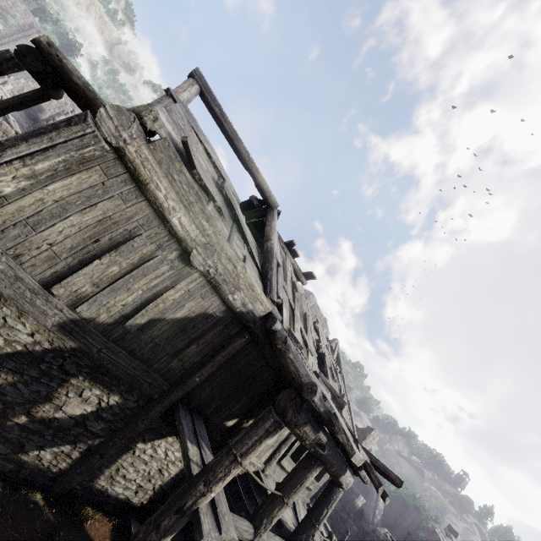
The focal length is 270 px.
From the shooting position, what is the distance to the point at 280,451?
346 inches

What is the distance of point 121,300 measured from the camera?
190 inches

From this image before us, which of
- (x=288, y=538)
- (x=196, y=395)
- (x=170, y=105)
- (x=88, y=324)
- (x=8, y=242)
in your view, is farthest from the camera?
(x=288, y=538)

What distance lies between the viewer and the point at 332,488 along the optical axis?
24.1ft

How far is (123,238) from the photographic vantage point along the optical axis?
4.58 metres

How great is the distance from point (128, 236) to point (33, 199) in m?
1.29

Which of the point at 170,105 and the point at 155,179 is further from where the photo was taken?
the point at 170,105

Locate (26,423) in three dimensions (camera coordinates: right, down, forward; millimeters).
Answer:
(-4191, 2622, 4648)

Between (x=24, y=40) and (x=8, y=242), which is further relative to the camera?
(x=24, y=40)

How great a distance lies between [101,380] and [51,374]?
2.61 feet

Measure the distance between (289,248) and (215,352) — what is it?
7.23 metres

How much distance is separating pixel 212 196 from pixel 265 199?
5.12 metres

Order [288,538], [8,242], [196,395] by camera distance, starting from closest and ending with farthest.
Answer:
[8,242]
[196,395]
[288,538]

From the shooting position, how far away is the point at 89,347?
473 cm

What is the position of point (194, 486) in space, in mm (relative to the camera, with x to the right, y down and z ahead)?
(-1215, 3468, 4344)

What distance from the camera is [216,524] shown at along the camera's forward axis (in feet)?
14.4

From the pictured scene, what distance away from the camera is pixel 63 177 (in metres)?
3.93

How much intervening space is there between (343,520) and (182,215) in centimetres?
2003

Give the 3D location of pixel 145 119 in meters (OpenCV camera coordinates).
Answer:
(-1.99, -2.41, 4.32)

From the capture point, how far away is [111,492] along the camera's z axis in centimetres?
598

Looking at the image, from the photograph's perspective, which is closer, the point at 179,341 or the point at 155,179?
the point at 155,179

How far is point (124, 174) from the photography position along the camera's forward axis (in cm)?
431

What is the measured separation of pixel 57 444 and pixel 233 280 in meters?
4.47
